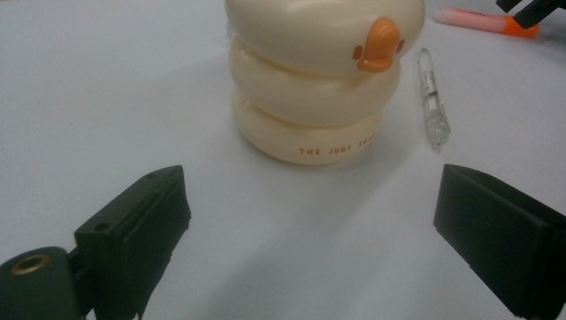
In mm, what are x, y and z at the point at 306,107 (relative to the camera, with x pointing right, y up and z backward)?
(12, 27, -149)

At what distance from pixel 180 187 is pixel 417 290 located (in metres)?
0.13

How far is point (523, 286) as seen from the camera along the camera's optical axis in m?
0.07

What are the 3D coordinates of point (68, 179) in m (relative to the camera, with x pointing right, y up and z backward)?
(-0.127, -0.011, -0.170)

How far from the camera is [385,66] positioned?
129 mm

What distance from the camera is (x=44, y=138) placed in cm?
18.9

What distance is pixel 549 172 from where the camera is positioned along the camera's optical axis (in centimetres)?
20.5

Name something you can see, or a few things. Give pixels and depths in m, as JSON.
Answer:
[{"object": "cream ringed holder", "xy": [321, 80], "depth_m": 0.141}]

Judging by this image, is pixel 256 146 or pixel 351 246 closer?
pixel 351 246

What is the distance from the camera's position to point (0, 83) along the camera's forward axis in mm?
220

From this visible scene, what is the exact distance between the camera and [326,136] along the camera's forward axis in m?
0.17

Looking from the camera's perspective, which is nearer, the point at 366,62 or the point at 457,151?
the point at 366,62

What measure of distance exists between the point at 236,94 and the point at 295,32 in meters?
0.07

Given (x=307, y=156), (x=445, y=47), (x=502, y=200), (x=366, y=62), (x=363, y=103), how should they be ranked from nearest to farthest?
(x=502, y=200) → (x=366, y=62) → (x=363, y=103) → (x=307, y=156) → (x=445, y=47)

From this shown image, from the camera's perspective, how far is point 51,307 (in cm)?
4.9

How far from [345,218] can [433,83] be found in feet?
0.54

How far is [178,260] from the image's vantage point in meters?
0.14

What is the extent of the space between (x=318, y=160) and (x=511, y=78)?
9.84 inches
